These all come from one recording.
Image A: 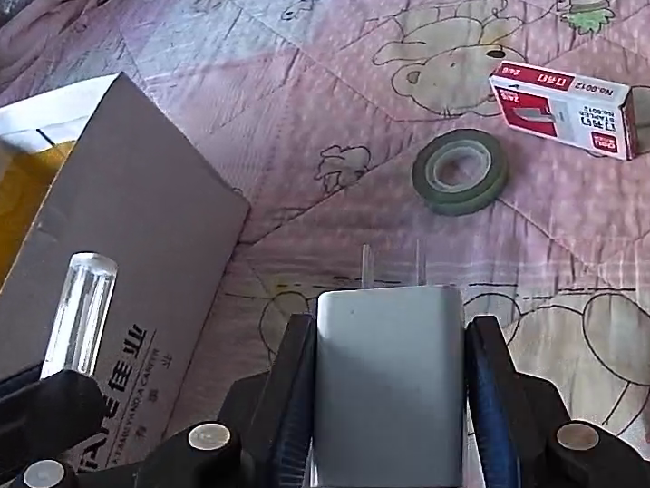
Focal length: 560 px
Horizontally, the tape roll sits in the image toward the right.
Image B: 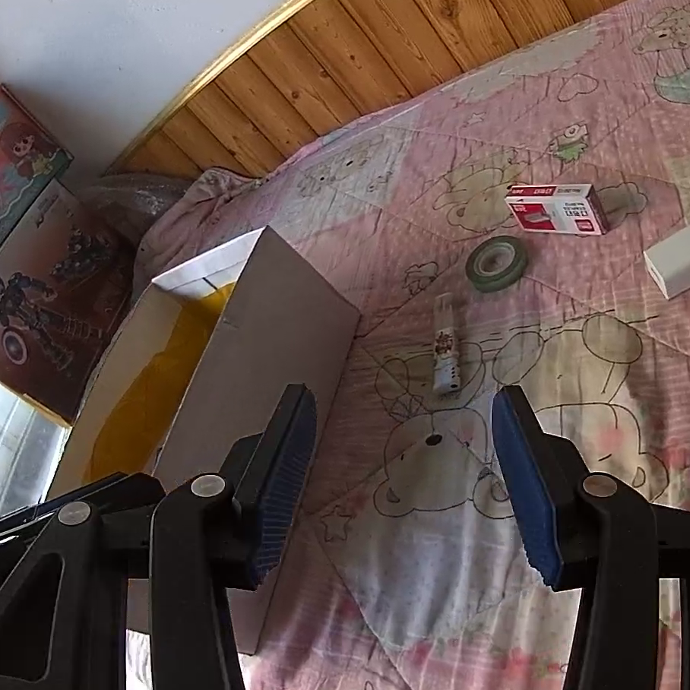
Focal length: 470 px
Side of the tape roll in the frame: right.
